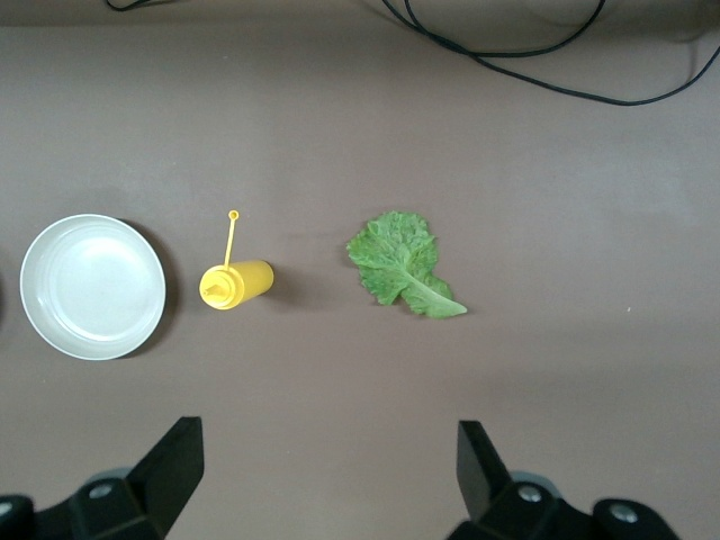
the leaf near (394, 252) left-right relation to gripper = right
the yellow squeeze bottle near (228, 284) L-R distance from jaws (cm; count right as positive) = -12.5
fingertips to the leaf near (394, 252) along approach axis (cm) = 41.7
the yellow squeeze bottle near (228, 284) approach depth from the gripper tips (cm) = 29.0
